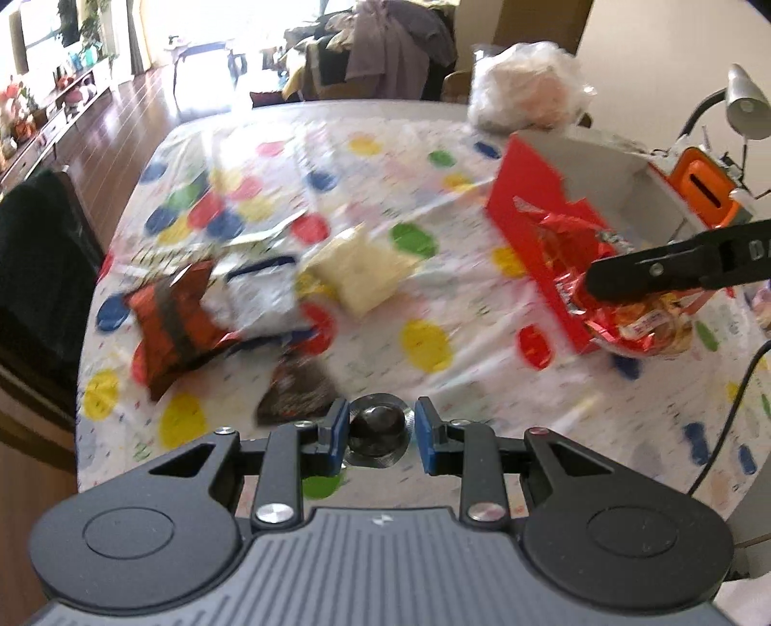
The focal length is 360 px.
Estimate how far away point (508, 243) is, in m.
0.368
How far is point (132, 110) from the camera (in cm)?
227.0
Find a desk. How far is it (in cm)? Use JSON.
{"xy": [366, 159], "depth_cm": 43.7}
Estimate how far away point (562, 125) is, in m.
0.483
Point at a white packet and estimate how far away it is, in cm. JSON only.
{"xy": [263, 301], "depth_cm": 25.6}
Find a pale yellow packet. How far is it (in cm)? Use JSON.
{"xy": [361, 272], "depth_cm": 24.8}
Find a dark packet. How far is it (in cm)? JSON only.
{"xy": [296, 392], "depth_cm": 21.7}
